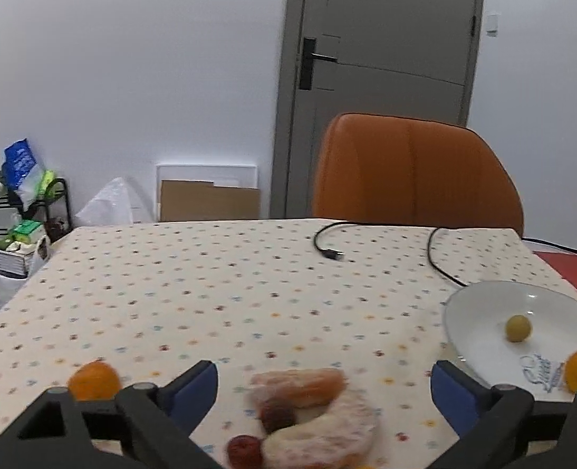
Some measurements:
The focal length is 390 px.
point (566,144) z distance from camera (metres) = 1.021
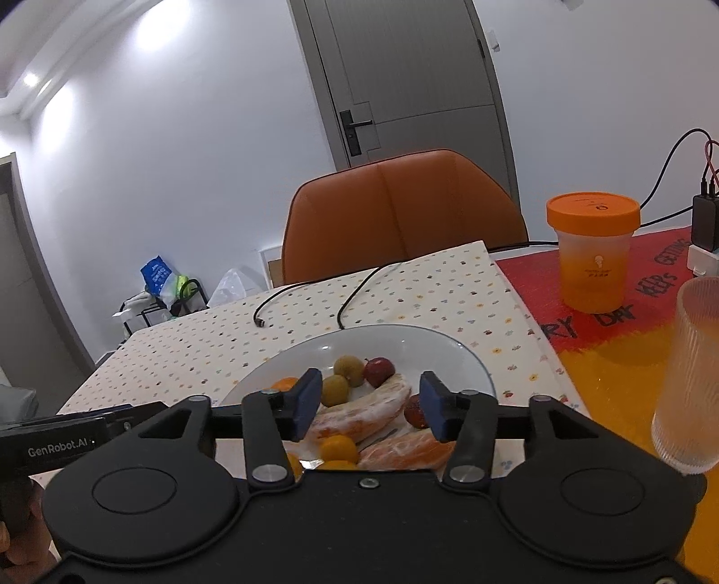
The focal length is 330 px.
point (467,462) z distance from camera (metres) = 0.060
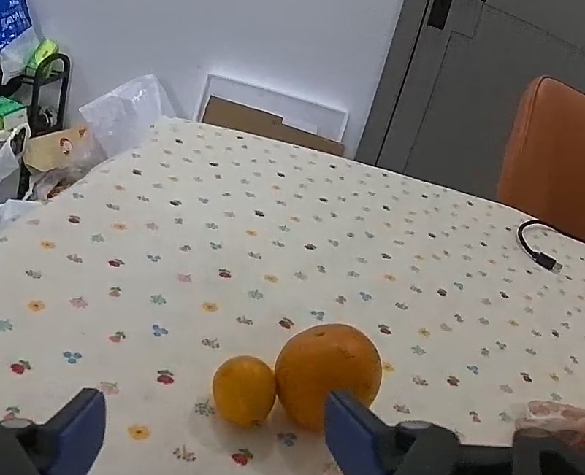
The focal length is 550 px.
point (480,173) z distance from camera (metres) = 1.724
